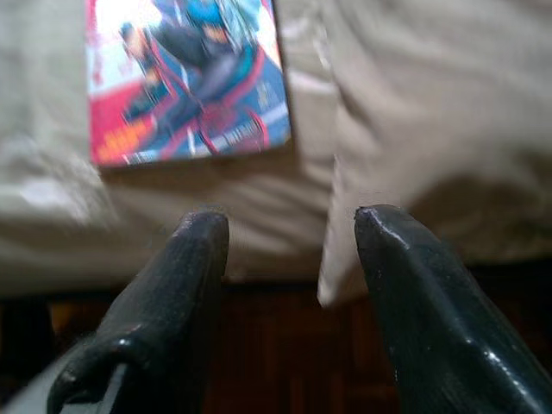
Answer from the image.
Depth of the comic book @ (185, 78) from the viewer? 10.7 in
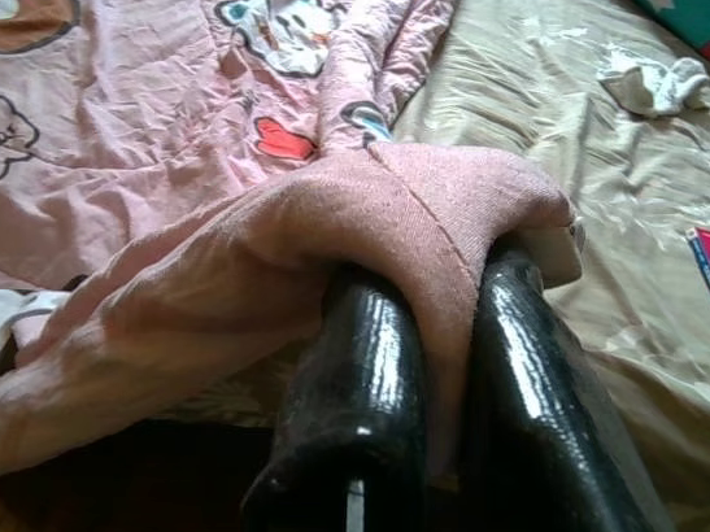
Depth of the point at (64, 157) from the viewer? 17.9 in
